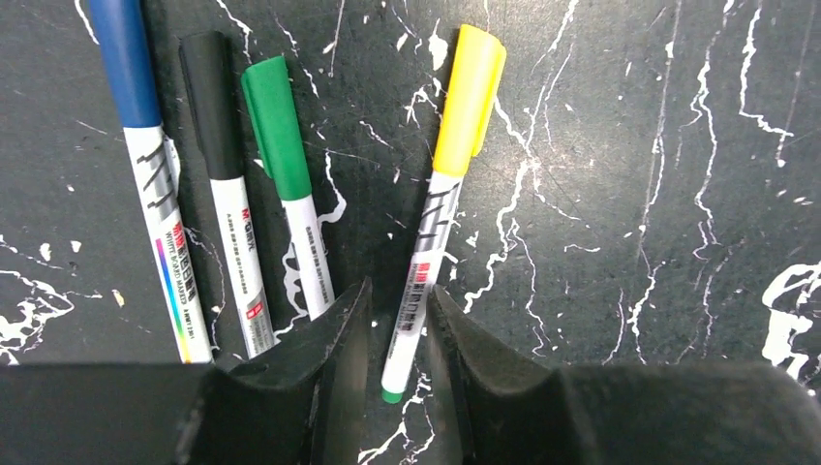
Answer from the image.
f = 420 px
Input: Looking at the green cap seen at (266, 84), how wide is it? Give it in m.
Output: 0.013 m
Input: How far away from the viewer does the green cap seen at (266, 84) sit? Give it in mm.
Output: 116 mm
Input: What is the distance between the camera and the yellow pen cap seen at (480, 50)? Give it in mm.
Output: 113 mm
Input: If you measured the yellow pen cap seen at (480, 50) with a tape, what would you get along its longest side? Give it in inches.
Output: 1.6 in
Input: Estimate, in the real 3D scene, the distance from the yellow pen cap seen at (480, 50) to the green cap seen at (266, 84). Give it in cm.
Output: 6.0 cm
